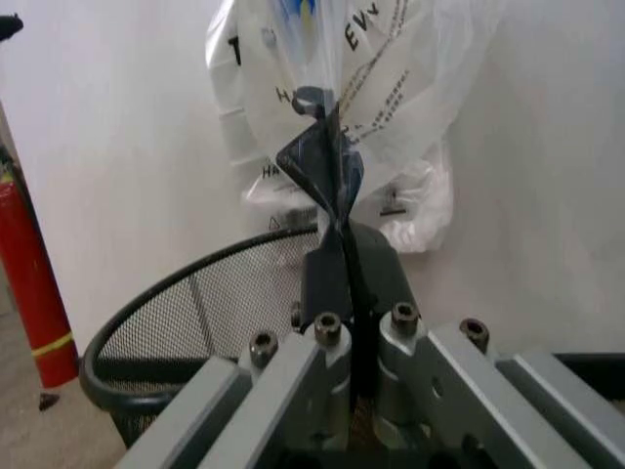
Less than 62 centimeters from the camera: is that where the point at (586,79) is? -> Yes
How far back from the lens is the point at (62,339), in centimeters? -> 85.7 centimeters
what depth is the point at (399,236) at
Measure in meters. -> 0.399 meters
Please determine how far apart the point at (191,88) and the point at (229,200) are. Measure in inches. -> 6.3 inches
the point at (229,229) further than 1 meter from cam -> No
